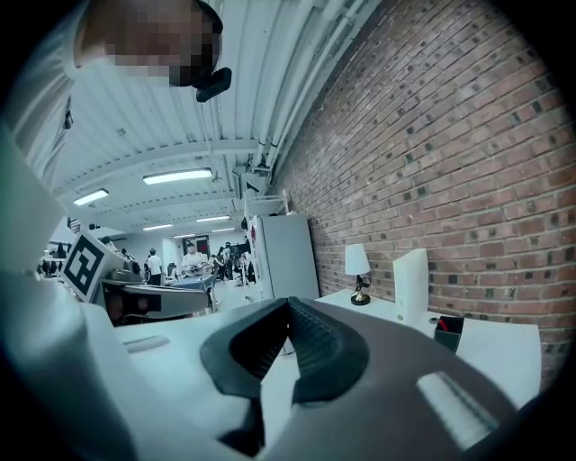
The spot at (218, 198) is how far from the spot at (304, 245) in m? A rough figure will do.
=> That's roughly 3.2 m.
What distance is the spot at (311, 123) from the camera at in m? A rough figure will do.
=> Roughly 1.2 m.
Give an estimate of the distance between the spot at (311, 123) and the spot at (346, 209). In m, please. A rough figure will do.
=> My estimate is 1.0 m.
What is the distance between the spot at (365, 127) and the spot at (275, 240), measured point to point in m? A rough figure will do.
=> About 1.2 m, straight-line.
